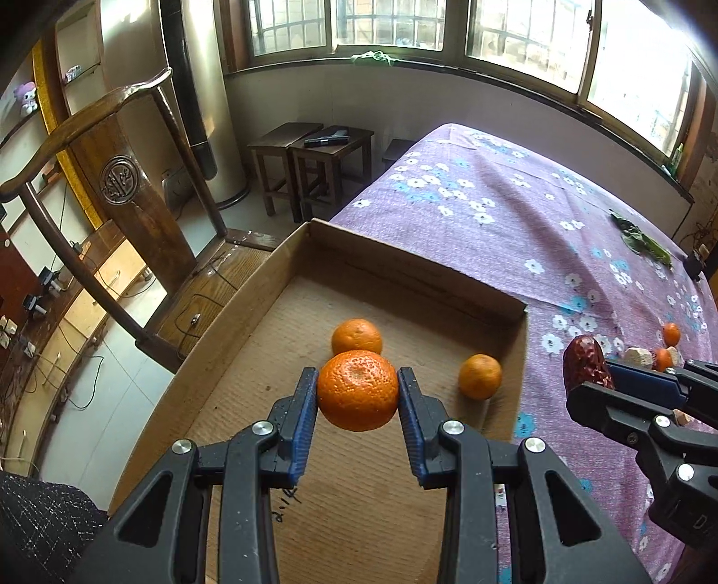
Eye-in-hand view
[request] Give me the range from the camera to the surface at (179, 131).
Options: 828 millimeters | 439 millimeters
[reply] 439 millimeters
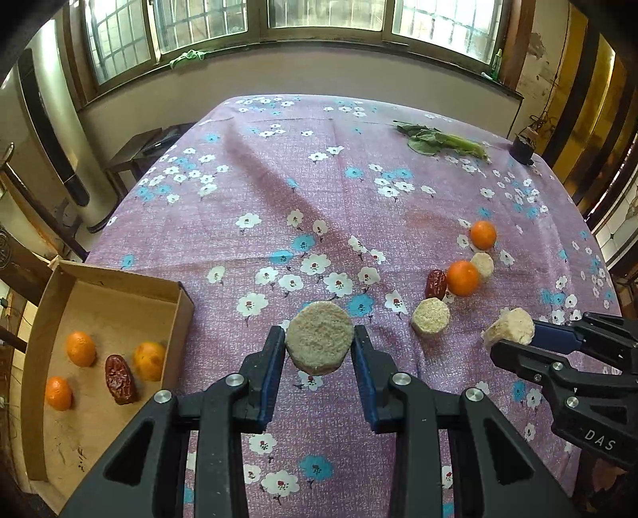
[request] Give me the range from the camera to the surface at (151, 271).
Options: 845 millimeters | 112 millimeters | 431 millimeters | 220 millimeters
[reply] 220 millimeters
